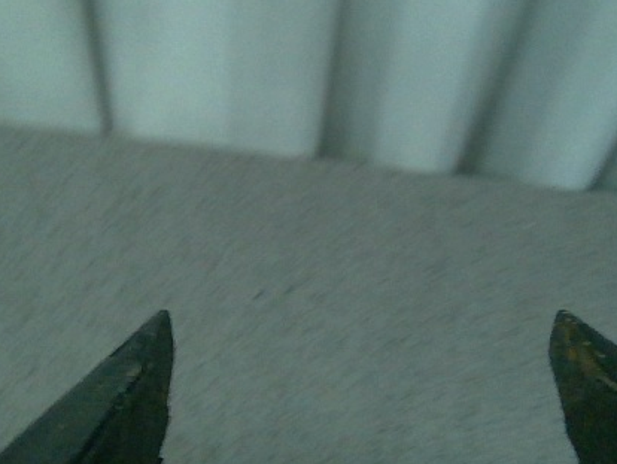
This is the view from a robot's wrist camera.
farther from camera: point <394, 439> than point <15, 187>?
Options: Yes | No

No

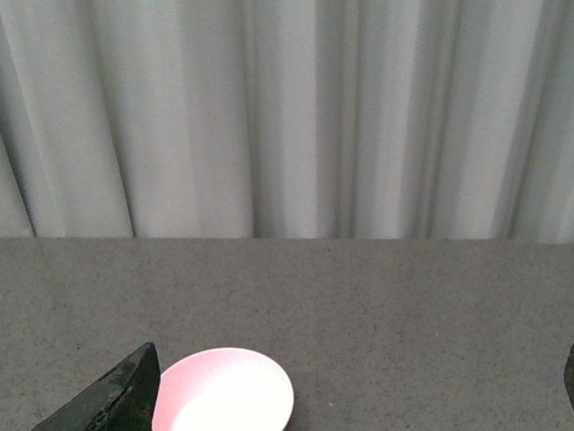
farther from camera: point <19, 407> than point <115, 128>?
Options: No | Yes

No

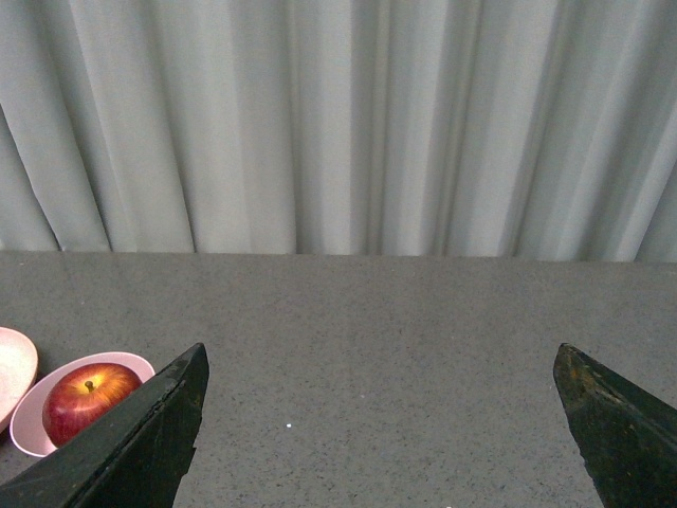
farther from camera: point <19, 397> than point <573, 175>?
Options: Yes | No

No

